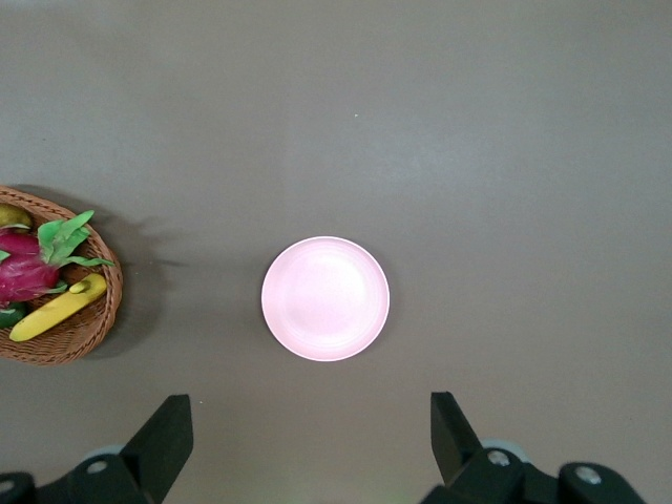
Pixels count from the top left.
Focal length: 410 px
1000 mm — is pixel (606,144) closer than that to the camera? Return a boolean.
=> true
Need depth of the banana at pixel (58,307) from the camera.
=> Roughly 596 mm.
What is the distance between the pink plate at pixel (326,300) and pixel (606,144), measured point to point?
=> It comes to 494 mm.
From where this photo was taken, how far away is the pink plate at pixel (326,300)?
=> It's about 643 mm away.
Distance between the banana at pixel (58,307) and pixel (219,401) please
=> That's roughly 285 mm.
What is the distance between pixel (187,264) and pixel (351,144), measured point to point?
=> approx 320 mm
